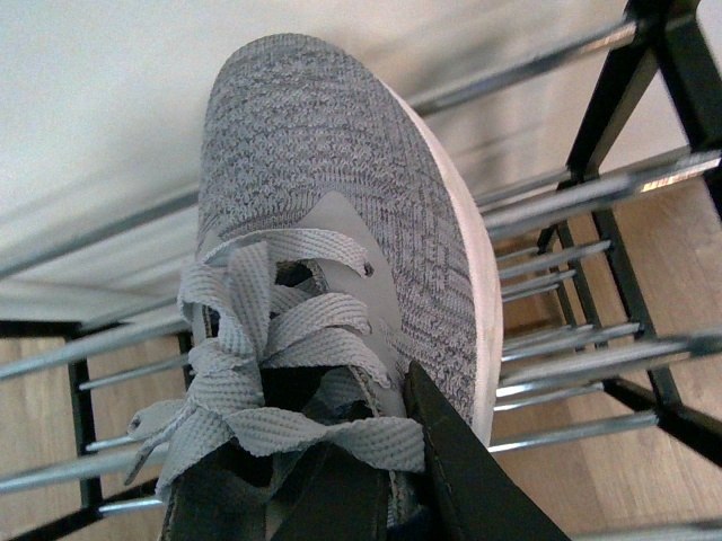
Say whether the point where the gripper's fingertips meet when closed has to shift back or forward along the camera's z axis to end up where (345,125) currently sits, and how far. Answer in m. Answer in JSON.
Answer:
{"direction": "forward", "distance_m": 0.036}

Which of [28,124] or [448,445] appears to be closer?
[448,445]

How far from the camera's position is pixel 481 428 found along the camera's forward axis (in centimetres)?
10.8

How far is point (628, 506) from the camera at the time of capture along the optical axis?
0.579 meters

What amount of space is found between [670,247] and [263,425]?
0.716 meters

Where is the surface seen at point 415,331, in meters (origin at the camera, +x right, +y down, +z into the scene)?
(0.013, 0.013, 0.106)

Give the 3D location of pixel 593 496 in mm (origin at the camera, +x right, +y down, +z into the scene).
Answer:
(309, 294, 592)

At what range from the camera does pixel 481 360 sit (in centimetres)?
11.3

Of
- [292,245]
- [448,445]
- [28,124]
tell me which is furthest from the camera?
[28,124]

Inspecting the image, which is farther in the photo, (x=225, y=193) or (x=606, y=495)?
(x=606, y=495)

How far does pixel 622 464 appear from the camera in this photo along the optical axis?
0.590 m

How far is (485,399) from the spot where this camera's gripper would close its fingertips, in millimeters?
27

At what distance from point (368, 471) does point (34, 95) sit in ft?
0.791

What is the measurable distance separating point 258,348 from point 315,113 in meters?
0.089

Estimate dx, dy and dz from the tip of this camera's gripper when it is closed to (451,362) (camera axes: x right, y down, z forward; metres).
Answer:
(0.014, -0.002, 0.008)

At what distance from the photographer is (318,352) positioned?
8.0cm

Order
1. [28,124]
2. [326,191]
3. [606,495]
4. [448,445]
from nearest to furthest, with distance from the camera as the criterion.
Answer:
[448,445], [326,191], [28,124], [606,495]

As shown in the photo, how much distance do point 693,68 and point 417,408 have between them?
0.602 ft

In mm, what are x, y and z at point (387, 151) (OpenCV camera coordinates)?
(8, -37, 133)

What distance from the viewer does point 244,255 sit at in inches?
3.20

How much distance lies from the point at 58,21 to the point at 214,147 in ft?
0.316

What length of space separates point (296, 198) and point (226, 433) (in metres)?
0.068

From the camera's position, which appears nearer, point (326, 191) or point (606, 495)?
point (326, 191)

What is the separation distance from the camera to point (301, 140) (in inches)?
5.26

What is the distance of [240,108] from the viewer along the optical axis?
15.0cm

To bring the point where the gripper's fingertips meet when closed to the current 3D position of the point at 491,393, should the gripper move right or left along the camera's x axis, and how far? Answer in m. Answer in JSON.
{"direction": "right", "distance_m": 0.025}

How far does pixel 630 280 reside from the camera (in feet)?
1.248
